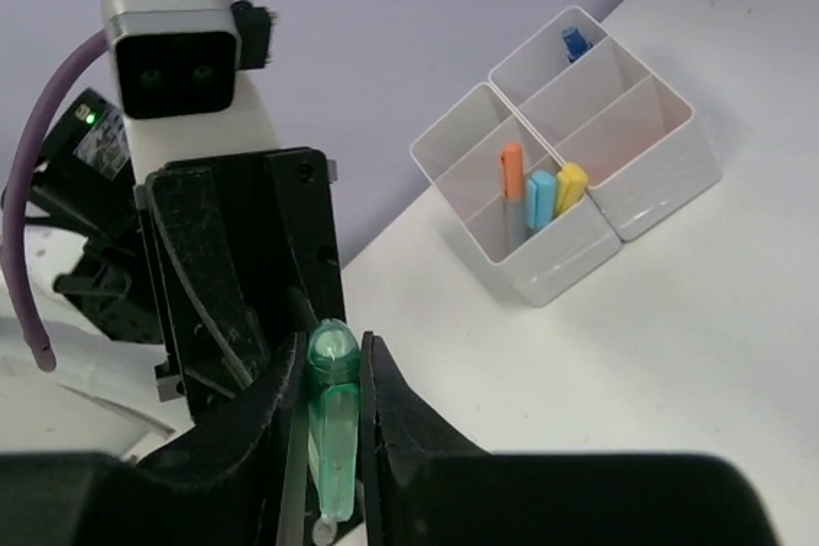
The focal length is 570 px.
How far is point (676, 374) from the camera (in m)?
0.39
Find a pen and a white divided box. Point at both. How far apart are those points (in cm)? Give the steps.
Pen: pixel (511, 155), depth: about 45.2 cm
White divided box: pixel (592, 93), depth: about 49.6 cm
Gap in the image plane: about 10.5 cm
Depth gap = 49.6 - 45.2 = 4.4 cm
Straight-line distance = sqrt(gap in the image plane^2 + depth gap^2) = sqrt(10.5^2 + 4.4^2) = 11.4 cm
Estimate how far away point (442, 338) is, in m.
0.57
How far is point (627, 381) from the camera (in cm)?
41.1
